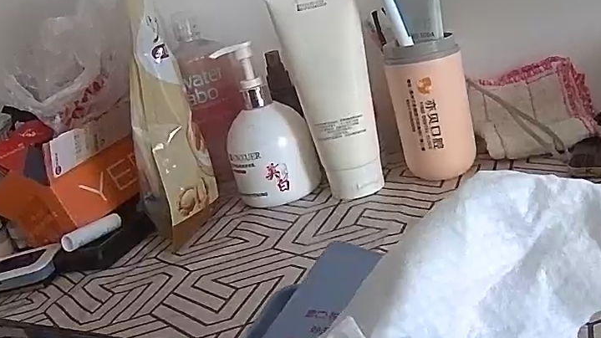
Question: Is the container at 425,76 slimmer than 3 centimeters? Yes or no?
Answer: No.

Question: Compared to the white cloth at 490,288, which way vertically is the container at 425,76 in the image, down or up?
Answer: Up.

Question: With the white cloth at 490,288 as the destination, does the container at 425,76 travel closer to the camera or farther from the camera?
Answer: Closer.

Question: Horizontally speaking, does the white cloth at 490,288 need to move left or right to be in the middle of the image?
Answer: Left.

